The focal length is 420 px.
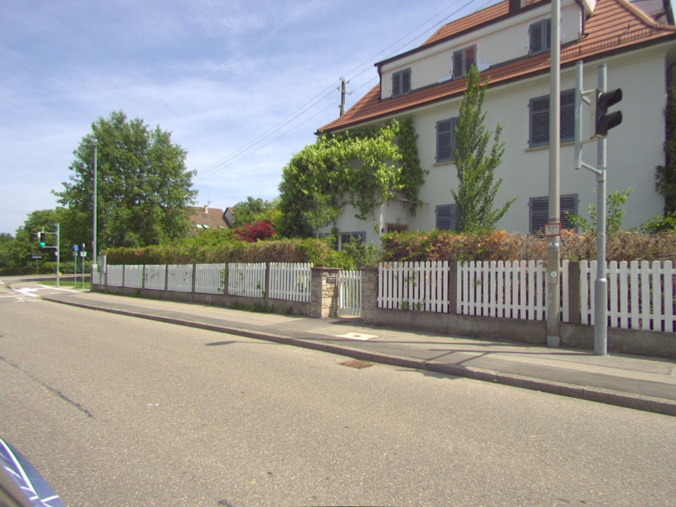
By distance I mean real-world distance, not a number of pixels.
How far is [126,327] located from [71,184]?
3478 cm

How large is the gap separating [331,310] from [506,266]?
15.5ft

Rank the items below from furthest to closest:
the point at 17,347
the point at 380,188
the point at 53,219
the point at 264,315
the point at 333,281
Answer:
1. the point at 53,219
2. the point at 380,188
3. the point at 264,315
4. the point at 333,281
5. the point at 17,347

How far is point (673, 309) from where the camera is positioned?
5851 millimetres

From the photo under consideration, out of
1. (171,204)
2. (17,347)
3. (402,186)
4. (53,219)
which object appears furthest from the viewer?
(53,219)

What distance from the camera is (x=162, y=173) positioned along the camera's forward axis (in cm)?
3964

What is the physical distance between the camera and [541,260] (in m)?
7.48

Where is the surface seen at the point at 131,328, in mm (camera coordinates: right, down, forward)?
(-5327, 1887, 11060)

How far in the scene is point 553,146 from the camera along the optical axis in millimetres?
6740

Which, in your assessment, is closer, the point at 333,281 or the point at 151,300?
the point at 333,281

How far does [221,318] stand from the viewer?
11852 mm

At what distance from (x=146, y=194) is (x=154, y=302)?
23.2 m

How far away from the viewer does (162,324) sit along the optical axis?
37.5ft

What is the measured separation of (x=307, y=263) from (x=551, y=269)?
6.38 metres

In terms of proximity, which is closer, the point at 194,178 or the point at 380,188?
the point at 380,188

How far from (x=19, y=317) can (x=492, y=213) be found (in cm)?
1448

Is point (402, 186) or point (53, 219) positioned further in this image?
point (53, 219)

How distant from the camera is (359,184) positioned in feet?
48.3

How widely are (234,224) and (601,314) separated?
6007 cm

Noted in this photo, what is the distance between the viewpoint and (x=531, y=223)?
12855 mm

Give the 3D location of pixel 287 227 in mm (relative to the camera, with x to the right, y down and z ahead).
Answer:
(-2077, -1071, 17586)

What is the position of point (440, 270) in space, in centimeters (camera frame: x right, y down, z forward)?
(204, 33, 834)

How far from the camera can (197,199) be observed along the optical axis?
43060mm
